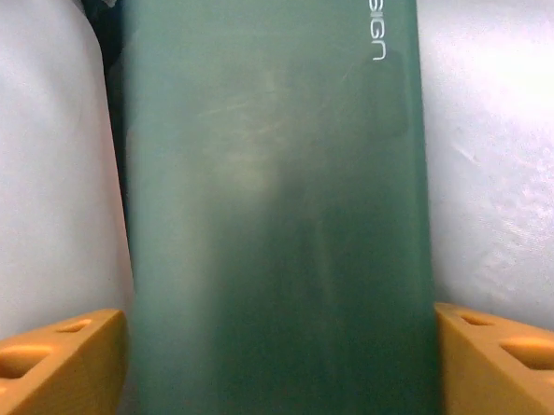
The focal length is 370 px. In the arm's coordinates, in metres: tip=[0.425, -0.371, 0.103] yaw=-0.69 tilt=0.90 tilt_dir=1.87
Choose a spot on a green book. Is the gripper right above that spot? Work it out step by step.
Green book: pixel (272, 210)
Going straight down, the gripper lands at: (276, 326)
Error right in the picture ≈ 0.007 m
Error up in the picture ≈ 0.031 m
Picture right, in the arm's axes = (cos(yaw), sin(yaw)) = (cos(-0.69), sin(-0.69)) = (0.771, -0.637)
Picture up, in the arm's axes = (-sin(yaw), cos(yaw)) = (0.637, 0.771)
Move = error right * picture right + error up * picture up = 0.007 * (0.771, -0.637) + 0.031 * (0.637, 0.771) = (0.025, 0.019) m
New position = tip + move = (0.425, -0.371) + (0.025, 0.019) = (0.450, -0.352) m
Length of the move = sqrt(0.025^2 + 0.019^2) = 0.031 m
Lined up (within 0.02 m)? 0.031 >= 0.02, so no
